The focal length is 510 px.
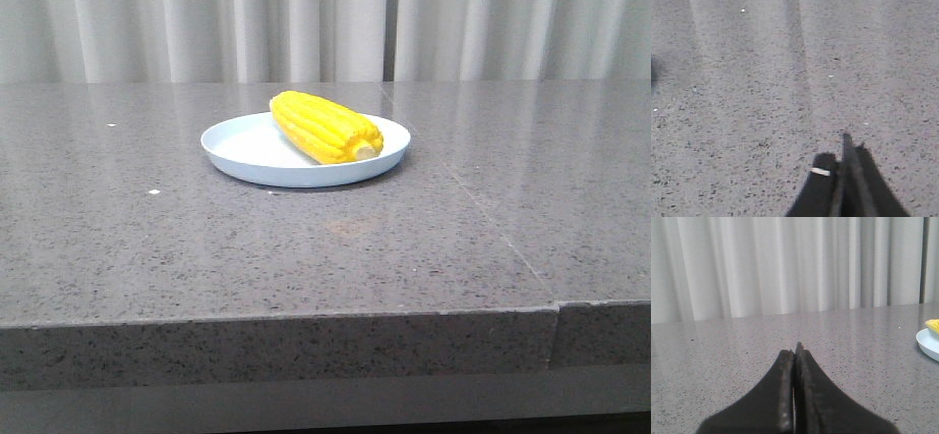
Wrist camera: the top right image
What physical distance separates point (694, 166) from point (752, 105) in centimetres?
7.4

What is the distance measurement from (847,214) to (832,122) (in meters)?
0.25

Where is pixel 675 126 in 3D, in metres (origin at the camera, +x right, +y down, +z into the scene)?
(-0.081, 0.011, 0.364)

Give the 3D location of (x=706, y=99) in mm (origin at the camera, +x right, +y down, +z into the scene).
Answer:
(-65, -7, 392)

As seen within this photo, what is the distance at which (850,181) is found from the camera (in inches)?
3.85

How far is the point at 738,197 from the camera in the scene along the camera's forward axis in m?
0.28

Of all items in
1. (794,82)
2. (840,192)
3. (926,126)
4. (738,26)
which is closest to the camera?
(840,192)

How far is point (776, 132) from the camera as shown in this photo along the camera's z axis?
1.108ft

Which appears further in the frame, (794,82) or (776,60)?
(776,60)

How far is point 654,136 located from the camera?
354mm

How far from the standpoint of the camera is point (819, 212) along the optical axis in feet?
0.29

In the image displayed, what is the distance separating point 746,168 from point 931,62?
0.18m

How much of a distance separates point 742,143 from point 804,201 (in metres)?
0.24

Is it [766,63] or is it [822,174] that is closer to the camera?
[822,174]

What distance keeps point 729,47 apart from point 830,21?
0.11 m

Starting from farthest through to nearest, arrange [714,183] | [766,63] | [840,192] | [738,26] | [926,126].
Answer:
[738,26]
[766,63]
[926,126]
[714,183]
[840,192]

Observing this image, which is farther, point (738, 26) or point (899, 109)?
point (738, 26)

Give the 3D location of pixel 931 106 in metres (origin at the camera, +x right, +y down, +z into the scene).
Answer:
(0.092, -0.001, 0.341)

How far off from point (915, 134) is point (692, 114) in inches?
6.23

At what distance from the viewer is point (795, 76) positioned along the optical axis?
410mm

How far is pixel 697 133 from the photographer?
1.152 ft

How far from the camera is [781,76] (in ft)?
1.36

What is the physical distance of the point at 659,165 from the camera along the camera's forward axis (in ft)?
1.06
